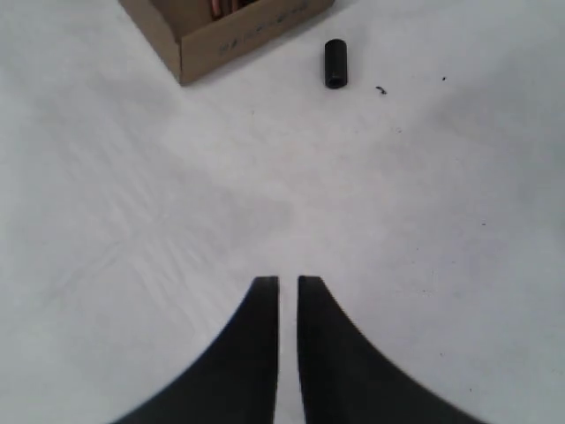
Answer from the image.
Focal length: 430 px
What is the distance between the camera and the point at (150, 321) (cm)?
approx. 27.0cm
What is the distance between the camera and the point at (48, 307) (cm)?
approx. 26.1cm
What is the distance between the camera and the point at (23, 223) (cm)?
approx. 27.1cm
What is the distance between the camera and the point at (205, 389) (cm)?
approx. 6.8cm
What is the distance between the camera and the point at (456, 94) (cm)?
approx. 36.3cm
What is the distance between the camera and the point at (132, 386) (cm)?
approx. 25.9cm
